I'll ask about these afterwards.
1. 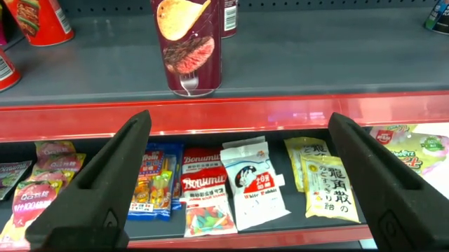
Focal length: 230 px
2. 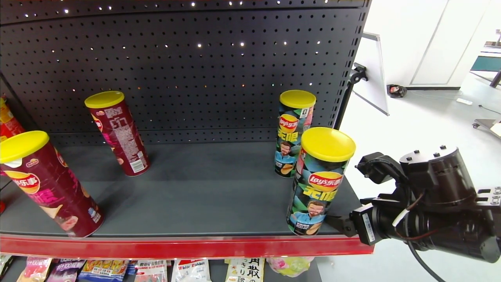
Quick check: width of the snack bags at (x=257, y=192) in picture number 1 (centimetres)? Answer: Around 12.4 centimetres.
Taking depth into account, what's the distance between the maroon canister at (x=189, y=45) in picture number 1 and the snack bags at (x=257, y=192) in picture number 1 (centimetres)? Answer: Around 47.0 centimetres.
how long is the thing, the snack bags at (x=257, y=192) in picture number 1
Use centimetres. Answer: Around 24.0 centimetres.
